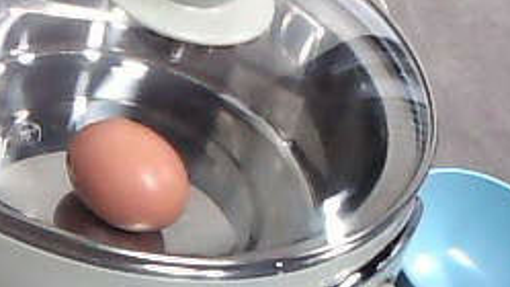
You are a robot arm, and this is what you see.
Trimming one side off the image so that the steamer is cut out, which side goes, the left or right?
left
If the items were listed from top to bottom as they appear in the image, would the steamer come before the brown egg at x=130, y=175?
no
At the same distance, could all of the brown egg at x=130, y=175 be captured in a frame sized to just contain the steamer?
yes
In a y-up frame laid over the photo, is the y component of the offset vector from the steamer toward the brown egg at x=130, y=175 negative or positive?
positive
